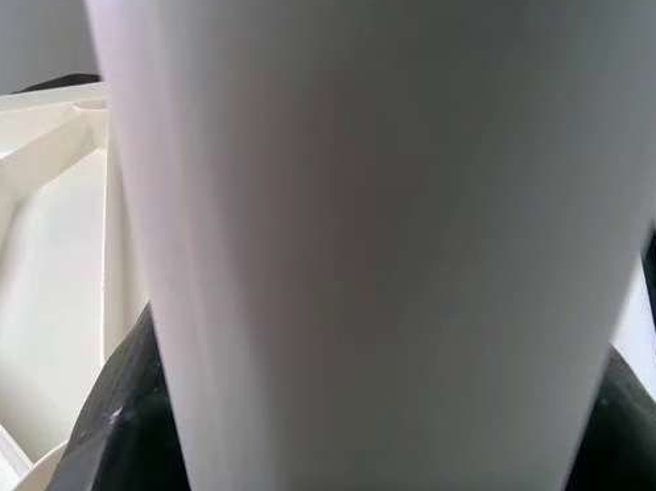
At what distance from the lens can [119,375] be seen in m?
0.065

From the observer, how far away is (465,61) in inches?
1.60

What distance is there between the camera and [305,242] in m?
0.047

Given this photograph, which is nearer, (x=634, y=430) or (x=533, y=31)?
(x=533, y=31)

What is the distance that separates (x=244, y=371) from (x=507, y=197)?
30 mm

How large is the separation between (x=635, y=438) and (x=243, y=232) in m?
0.052

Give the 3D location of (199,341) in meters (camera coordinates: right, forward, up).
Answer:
(-0.013, 0.055, -0.010)

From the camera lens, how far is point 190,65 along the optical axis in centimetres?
4.1

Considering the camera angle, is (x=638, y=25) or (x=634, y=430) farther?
(x=634, y=430)

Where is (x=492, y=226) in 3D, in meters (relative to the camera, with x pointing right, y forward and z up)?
(0.014, 0.048, 0.002)

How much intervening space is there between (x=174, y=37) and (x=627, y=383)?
0.216 ft

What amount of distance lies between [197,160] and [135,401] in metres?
0.032

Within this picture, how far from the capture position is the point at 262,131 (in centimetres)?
4.3

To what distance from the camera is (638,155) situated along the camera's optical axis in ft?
0.163

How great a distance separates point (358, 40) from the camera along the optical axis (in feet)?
0.130

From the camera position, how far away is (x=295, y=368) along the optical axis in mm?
54

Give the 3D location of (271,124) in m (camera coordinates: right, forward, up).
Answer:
(-0.005, 0.042, 0.010)

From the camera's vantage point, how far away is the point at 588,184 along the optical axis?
0.159 ft

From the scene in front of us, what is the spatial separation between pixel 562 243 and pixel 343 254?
2.0cm
